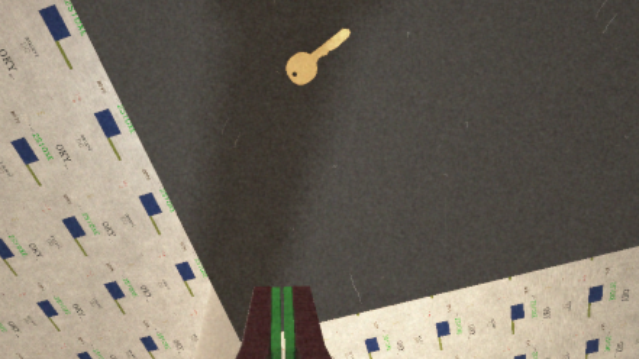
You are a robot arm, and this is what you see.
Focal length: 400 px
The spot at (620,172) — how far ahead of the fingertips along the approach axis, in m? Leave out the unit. 0.250
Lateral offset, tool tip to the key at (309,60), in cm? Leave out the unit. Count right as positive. 2.4
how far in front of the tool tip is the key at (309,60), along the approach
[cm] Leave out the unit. 24.5
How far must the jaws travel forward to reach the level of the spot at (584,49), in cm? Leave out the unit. 24.9
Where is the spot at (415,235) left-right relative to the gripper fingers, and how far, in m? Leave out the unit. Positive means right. 0.136
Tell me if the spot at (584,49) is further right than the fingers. yes
